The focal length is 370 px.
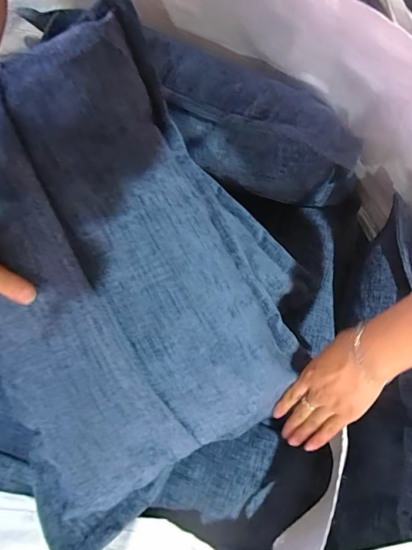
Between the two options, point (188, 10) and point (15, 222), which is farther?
point (188, 10)

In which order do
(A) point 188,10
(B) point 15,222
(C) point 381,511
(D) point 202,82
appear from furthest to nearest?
(A) point 188,10 > (D) point 202,82 > (C) point 381,511 > (B) point 15,222

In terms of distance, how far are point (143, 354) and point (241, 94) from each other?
0.35 meters

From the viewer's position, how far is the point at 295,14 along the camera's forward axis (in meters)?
0.46

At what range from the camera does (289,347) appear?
0.45m

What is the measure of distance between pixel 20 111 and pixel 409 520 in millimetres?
580

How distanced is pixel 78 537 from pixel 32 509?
78mm

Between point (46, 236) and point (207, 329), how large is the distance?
6.64 inches

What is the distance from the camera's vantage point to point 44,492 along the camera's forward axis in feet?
1.45

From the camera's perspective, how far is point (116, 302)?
0.36 metres

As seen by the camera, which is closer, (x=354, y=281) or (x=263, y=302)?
(x=263, y=302)

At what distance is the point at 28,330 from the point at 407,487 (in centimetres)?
42.5

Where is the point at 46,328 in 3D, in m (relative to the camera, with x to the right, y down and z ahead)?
(-0.142, 0.047, 0.379)

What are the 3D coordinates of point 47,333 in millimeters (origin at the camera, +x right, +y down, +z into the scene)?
(-141, 52, 379)

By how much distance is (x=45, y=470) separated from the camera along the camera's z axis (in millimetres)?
443

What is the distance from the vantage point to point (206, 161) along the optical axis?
542 millimetres

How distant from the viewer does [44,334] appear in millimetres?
381

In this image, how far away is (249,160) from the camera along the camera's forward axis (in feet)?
1.65

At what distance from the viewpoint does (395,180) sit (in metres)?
0.51

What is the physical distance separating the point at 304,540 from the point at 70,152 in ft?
1.46

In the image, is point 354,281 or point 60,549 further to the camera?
point 354,281

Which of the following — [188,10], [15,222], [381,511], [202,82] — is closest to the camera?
[15,222]

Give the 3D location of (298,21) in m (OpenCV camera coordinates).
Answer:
(0.126, -0.342, 0.461)
